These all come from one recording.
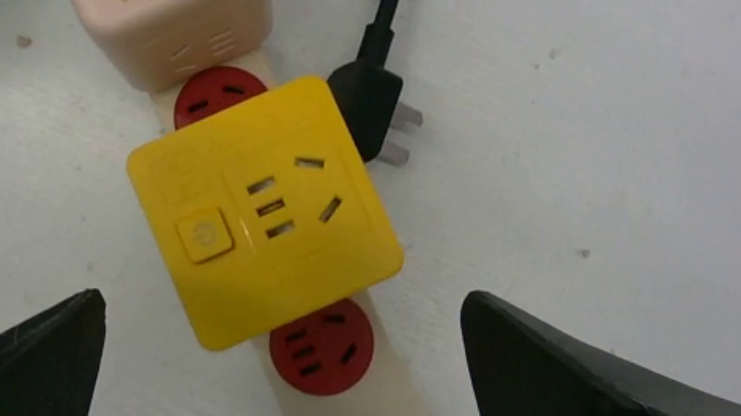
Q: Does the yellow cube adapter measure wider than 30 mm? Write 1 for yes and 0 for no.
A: 1
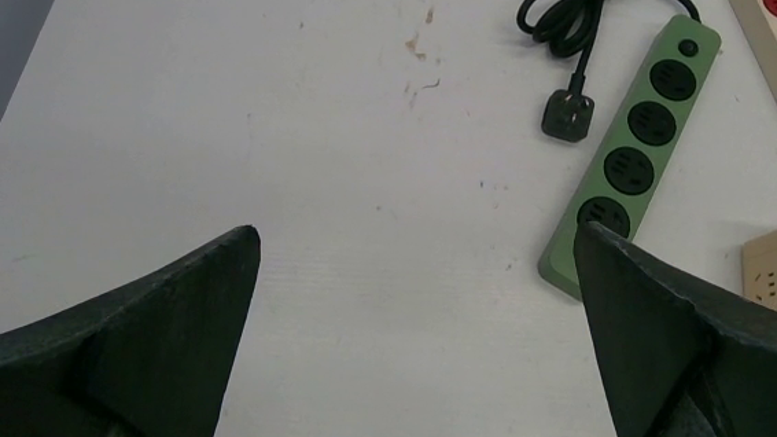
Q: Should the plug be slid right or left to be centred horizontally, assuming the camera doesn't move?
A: left
